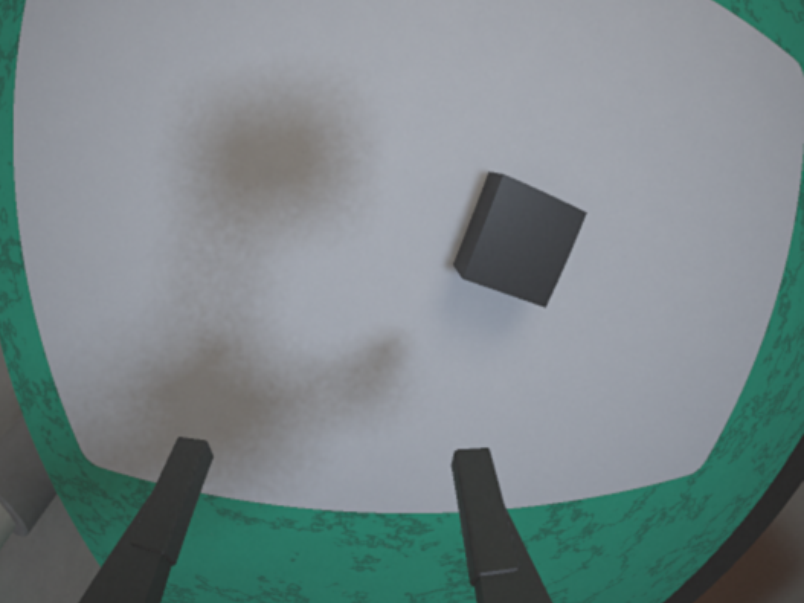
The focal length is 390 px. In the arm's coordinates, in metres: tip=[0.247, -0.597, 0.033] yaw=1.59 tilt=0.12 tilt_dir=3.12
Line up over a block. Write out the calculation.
Block: at (517, 240)
Going straight down, the gripper lands at: (346, 330)
Gap right in the picture ≈ 0.061 m
Gap up in the picture ≈ 0.042 m
Picture right, in the arm's axes = (cos(yaw), sin(yaw)) = (cos(1.59), sin(1.59)) = (-0.019, 1.000)
Picture up, in the arm's axes = (-sin(yaw), cos(yaw)) = (-1.000, -0.019)
Move = gap right * picture right + gap up * picture up = 0.061 * (-0.019, 1.000) + 0.042 * (-1.000, -0.019) = (-0.043, 0.060) m
Target = tip + move = (0.247, -0.597) + (-0.043, 0.060) = (0.204, -0.537) m
Length of the move = sqrt((-0.043)^2 + 0.060^2) = 0.074 m
Lined up before the move (within 0.02 m)? 0.074 >= 0.02, so no
